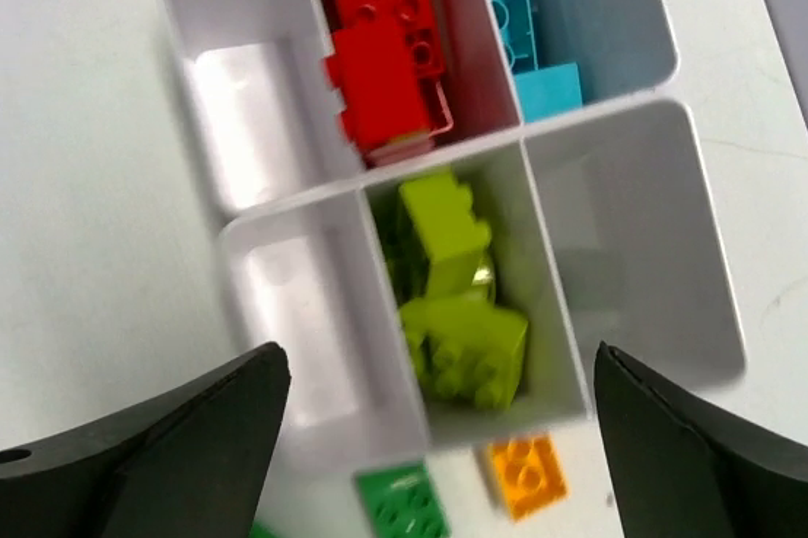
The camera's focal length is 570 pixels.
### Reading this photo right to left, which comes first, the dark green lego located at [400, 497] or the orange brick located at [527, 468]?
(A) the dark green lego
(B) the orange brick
B

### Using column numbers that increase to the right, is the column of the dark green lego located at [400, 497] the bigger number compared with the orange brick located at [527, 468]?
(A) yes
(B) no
B

